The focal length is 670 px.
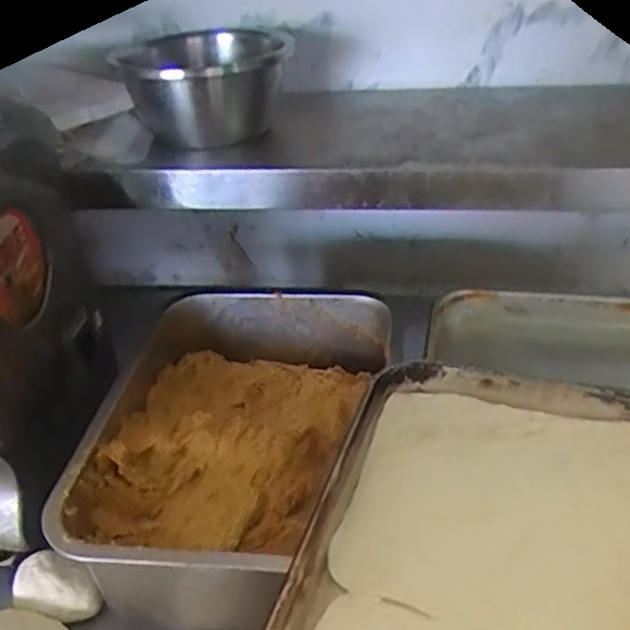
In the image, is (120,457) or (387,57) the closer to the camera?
(120,457)

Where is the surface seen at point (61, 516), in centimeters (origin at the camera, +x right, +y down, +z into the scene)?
(-18.9, 15.0, 49.7)

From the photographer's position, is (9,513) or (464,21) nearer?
(9,513)

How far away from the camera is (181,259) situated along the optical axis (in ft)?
3.485

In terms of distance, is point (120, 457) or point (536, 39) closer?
point (120, 457)

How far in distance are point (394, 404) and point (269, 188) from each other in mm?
283

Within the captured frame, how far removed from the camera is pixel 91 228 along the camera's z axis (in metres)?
0.809

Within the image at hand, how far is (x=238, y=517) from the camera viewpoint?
53.0cm

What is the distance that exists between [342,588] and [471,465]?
0.133m

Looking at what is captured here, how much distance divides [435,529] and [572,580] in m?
0.084

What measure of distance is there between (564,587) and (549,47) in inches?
26.95

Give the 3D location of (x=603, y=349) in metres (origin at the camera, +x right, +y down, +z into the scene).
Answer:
(0.283, 0.034, 0.654)

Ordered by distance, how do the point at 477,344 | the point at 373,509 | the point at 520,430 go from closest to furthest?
1. the point at 373,509
2. the point at 520,430
3. the point at 477,344

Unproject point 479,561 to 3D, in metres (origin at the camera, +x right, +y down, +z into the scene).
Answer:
(0.100, 0.149, 0.406)

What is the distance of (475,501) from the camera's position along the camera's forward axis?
1.453ft

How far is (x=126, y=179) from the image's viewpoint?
73.2 centimetres

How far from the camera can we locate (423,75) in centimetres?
91.4

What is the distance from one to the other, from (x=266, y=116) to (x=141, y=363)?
1.045 feet

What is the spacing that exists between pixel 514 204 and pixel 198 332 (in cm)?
35.5

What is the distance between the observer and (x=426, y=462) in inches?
18.67

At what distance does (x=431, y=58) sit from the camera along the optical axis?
2.979 feet

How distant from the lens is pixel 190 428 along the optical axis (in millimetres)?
609

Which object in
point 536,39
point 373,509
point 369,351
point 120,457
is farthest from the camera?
point 536,39
